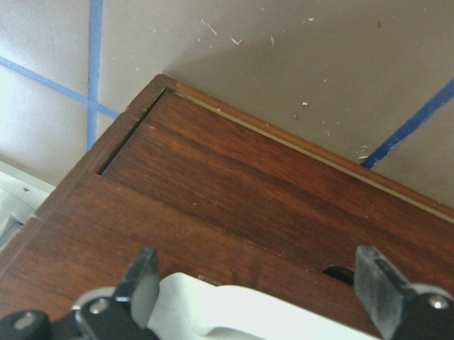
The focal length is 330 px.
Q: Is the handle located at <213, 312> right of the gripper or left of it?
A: Left.
